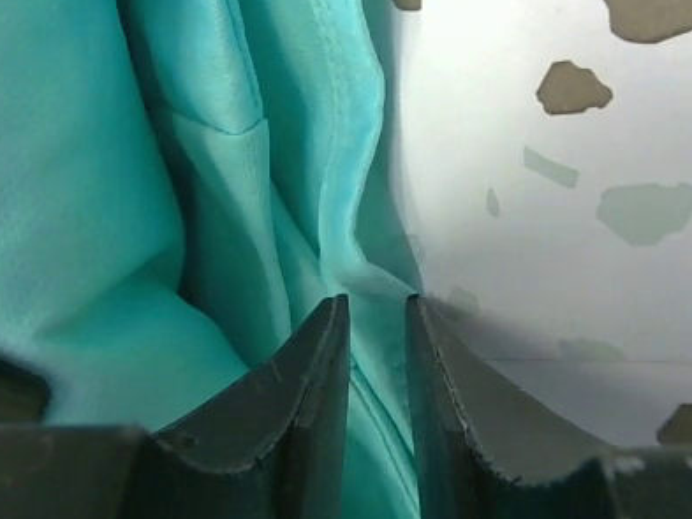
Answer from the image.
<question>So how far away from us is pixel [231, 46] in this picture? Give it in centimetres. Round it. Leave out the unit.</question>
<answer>13</answer>
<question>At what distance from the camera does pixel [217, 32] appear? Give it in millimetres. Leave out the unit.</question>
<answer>128</answer>
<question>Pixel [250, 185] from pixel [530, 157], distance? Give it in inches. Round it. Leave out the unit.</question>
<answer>2</answer>
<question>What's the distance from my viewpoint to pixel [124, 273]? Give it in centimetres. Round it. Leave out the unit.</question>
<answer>13</answer>
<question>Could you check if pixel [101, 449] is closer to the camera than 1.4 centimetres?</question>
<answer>No</answer>
